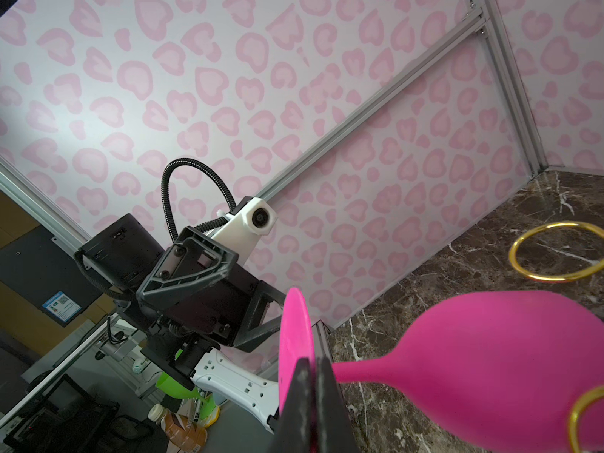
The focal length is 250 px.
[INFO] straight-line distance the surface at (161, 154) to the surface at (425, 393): 65.9 centimetres
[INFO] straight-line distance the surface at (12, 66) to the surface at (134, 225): 55.1 centimetres
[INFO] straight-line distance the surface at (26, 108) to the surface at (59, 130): 6.3 centimetres
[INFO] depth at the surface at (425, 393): 12.2 centimetres
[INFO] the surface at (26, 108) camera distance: 55.0 centimetres
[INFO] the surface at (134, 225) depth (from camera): 28.0 centimetres
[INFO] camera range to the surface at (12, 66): 52.7 centimetres
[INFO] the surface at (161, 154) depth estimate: 60.3 centimetres
